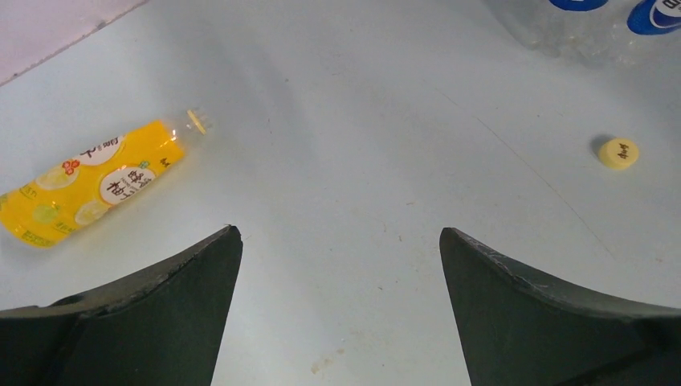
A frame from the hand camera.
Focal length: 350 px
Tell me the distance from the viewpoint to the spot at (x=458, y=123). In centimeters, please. Maybe 37 centimeters.
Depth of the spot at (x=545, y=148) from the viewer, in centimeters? That's 35 centimeters.
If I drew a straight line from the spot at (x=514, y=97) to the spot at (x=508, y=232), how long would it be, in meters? The distance is about 0.15 meters.
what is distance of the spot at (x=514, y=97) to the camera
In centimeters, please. Somewhere near 38 centimeters.
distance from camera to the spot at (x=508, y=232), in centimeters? 33 centimeters.
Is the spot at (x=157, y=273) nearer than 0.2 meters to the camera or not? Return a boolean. True
